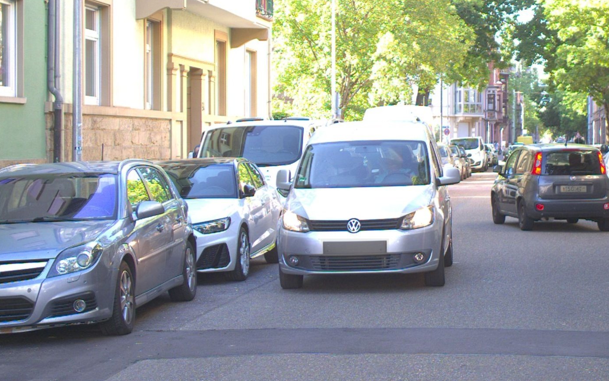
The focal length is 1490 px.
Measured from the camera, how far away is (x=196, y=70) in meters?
32.6

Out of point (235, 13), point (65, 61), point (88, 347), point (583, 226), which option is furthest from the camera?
point (235, 13)

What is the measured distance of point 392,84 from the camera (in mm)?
57996

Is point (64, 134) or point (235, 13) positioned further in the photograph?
point (235, 13)

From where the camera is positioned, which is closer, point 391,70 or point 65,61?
point 65,61

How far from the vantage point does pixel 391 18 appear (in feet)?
195

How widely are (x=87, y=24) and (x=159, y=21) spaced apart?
460cm

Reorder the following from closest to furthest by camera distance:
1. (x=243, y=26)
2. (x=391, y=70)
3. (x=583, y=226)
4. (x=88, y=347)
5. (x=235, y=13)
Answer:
(x=88, y=347) < (x=583, y=226) < (x=235, y=13) < (x=243, y=26) < (x=391, y=70)

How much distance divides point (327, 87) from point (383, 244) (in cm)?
4961

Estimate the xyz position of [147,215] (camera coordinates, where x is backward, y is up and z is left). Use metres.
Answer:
(-12.91, -0.21, 1.35)

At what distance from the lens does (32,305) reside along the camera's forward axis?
11.3 meters

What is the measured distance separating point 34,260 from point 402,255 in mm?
5015

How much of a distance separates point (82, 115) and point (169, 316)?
38.3 feet

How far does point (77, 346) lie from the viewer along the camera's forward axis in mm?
11787

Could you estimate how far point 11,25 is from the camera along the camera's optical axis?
2298 cm

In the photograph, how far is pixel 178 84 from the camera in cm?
3136

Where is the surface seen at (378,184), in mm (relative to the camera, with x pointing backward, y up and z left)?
(-17898, 72, -892)

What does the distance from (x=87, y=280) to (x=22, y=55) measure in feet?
39.5

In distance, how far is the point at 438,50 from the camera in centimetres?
5748

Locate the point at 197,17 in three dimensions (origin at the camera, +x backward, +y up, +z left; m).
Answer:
(-32.58, 3.73, 2.32)

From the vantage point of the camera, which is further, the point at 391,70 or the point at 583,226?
the point at 391,70

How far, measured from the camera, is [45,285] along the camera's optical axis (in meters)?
11.5

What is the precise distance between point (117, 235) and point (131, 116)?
52.3 feet
